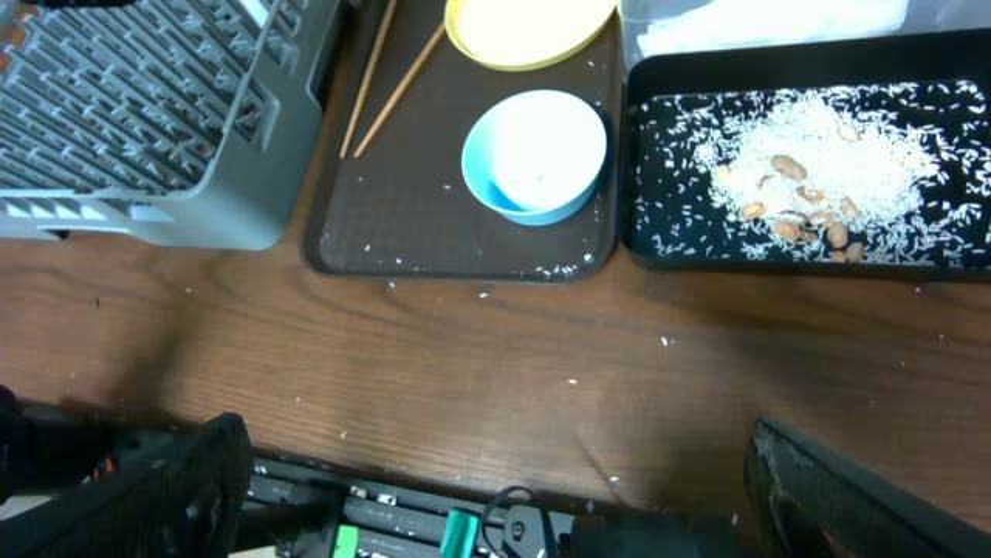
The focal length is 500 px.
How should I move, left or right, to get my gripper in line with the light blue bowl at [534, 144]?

Horizontally, the light blue bowl at [534, 144] is offset from the gripper to the right.

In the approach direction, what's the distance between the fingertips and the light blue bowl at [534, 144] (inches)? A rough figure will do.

The remaining forward travel before the fingers are even with the light blue bowl at [534, 144] is 15 inches.

